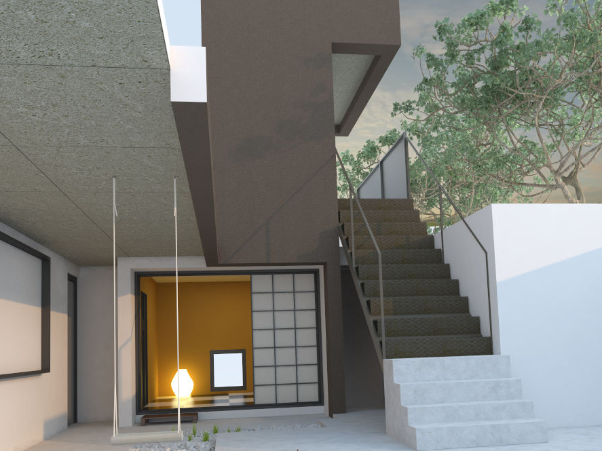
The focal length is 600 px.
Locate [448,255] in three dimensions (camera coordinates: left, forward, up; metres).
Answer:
(-1.77, 7.17, -0.36)

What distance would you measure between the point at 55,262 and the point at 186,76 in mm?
5365

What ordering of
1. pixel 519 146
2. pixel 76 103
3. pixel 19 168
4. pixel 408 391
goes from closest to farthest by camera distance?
pixel 76 103
pixel 19 168
pixel 408 391
pixel 519 146

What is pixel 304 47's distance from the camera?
27.7 ft

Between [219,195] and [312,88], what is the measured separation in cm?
195

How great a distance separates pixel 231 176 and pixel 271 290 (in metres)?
1.72

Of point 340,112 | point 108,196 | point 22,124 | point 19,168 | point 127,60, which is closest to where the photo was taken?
point 127,60

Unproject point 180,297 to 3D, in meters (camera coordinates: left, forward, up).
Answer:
(2.20, 10.96, -1.32)

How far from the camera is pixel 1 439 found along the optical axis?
5.28 meters

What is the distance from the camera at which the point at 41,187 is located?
454 cm

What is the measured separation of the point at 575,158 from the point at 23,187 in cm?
776

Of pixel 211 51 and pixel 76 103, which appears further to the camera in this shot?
pixel 211 51

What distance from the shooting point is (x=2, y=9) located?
7.43 ft

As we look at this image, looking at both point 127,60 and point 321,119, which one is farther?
point 321,119

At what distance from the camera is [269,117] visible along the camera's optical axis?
322 inches

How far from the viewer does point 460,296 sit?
22.2 ft

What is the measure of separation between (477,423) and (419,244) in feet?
10.1

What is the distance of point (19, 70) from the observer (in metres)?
2.73

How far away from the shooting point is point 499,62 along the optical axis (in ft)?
27.2

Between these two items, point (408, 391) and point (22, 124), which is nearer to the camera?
point (22, 124)

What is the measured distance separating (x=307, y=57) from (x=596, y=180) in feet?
45.9

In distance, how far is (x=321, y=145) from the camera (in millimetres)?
8200

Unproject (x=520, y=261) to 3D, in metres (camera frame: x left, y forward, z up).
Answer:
(-2.20, 5.96, -0.36)
